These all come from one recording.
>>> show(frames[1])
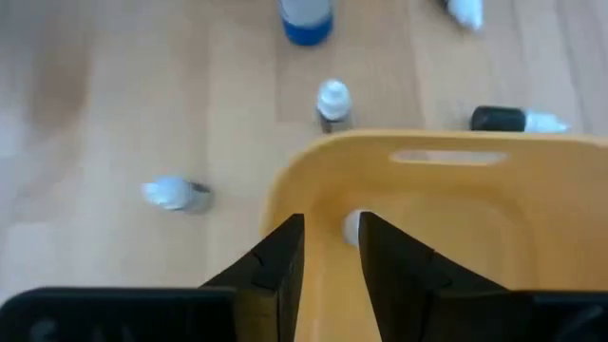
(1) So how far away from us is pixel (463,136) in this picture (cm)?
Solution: 11.4 cm
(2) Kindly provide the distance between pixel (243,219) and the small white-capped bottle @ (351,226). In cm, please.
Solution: 6.9 cm
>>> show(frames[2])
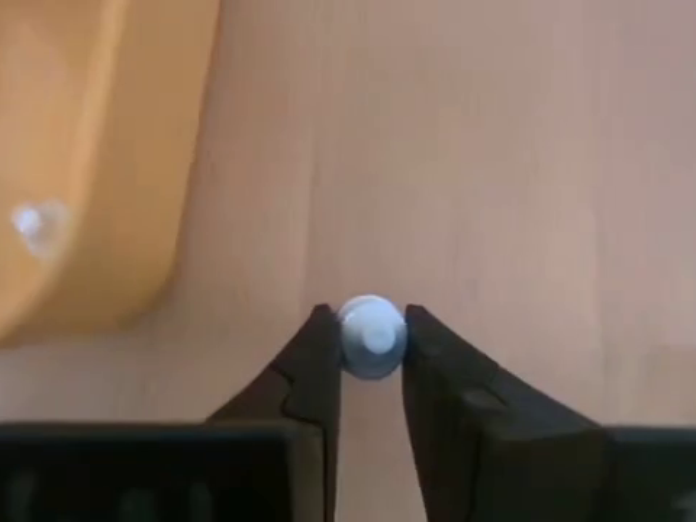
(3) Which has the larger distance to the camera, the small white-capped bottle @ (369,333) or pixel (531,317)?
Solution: Pixel (531,317)
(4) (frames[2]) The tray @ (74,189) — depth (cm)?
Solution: 7.8 cm
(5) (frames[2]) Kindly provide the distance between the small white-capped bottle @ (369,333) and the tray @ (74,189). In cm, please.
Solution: 6.0 cm
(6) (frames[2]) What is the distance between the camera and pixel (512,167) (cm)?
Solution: 16.1 cm
